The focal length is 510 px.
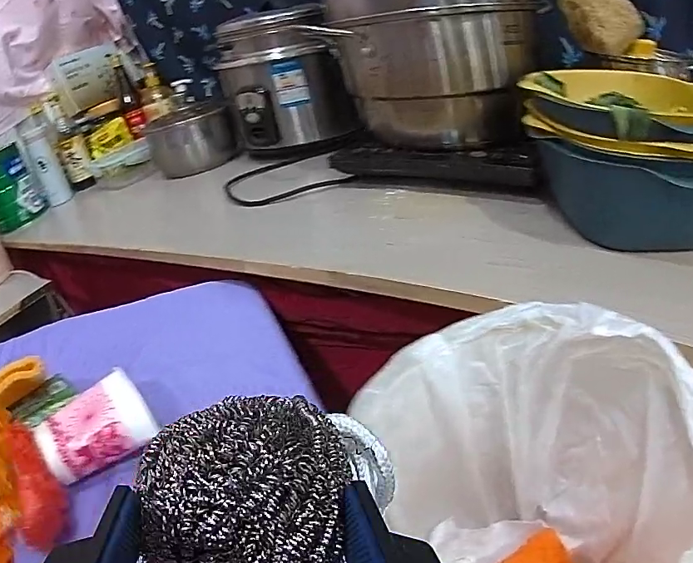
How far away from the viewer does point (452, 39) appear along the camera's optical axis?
52.7 cm

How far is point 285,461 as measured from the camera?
0.107 m

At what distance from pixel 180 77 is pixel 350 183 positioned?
33.00 inches

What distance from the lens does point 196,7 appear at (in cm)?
109.5

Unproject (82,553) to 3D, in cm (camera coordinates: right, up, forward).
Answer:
(-4.7, -4.9, 7.5)

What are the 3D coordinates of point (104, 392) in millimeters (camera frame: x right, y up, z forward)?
(-176, -78, 341)

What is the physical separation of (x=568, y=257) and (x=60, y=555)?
45.8cm

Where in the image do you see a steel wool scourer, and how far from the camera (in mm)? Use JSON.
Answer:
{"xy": [243, 506], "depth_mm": 99}

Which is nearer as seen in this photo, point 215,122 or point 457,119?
point 457,119

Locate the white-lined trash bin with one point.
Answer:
[689,412]

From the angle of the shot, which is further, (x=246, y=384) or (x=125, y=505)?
(x=246, y=384)

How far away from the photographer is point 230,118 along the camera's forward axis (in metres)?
0.934

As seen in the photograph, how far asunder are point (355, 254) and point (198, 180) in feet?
1.636

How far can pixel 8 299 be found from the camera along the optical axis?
77.5cm

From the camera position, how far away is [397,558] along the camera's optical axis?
84 mm

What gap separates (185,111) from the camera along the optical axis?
2.985 ft

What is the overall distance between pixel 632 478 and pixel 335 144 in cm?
69.3

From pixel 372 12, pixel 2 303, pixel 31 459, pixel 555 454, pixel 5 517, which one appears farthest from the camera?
pixel 2 303

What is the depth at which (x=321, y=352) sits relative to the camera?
2.011 feet
